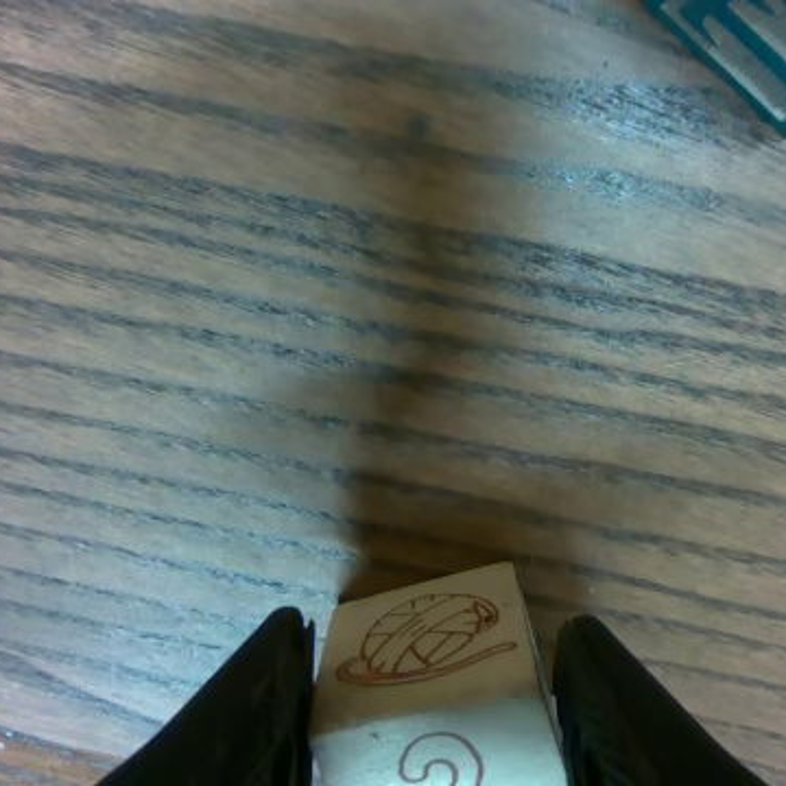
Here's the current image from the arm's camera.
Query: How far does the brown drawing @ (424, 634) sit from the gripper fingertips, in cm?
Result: Around 0.5cm.
